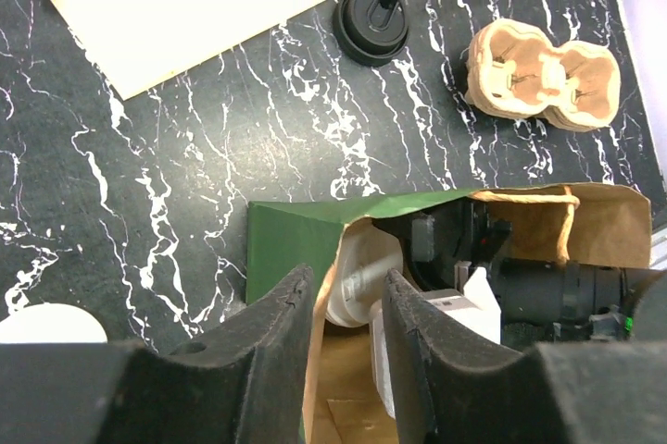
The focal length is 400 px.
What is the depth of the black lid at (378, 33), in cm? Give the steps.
Real size: about 8.2 cm
Endpoints: (334, 33), (407, 33)
Size in pixels = 407 - 334 = 73 px
Depth = focal length * real size / size in pixels = 400 * 8.2 / 73 = 44.9 cm
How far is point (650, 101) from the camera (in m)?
0.637
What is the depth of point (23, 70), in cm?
35.5
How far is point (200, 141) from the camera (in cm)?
40.6
